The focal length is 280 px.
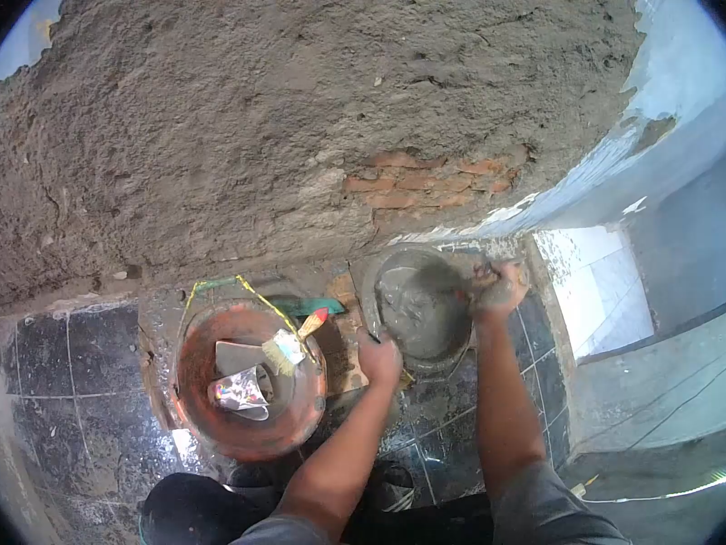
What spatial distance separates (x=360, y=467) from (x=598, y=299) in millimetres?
1638

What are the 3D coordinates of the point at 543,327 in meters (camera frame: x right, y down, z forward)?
(0.779, 0.238, 1.014)

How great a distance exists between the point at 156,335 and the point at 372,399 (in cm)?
53.0

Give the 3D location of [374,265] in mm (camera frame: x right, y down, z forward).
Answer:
(23, -16, 592)

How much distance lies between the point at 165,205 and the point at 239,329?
0.293 m

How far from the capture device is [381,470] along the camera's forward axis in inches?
22.97

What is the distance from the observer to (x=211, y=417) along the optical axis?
435 mm

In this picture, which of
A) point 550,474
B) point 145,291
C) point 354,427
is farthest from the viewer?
point 145,291

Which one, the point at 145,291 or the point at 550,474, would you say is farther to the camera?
the point at 145,291

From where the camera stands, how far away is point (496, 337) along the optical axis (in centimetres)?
37.0

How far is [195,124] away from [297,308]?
0.478 meters

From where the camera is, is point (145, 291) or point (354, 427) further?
point (145, 291)

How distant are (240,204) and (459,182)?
1.573 feet

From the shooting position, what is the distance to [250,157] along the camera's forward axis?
34.2cm

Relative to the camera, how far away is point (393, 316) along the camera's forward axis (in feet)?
2.024

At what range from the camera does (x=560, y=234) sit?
4.010 feet

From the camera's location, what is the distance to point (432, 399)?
72.2cm

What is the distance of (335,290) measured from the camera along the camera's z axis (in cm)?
73.2

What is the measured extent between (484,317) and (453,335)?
25.8cm

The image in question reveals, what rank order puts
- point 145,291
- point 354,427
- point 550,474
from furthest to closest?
point 145,291 → point 354,427 → point 550,474

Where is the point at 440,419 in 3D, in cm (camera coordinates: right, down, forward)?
(22.3, 42.3, 70.8)

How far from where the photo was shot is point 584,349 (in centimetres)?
100.6
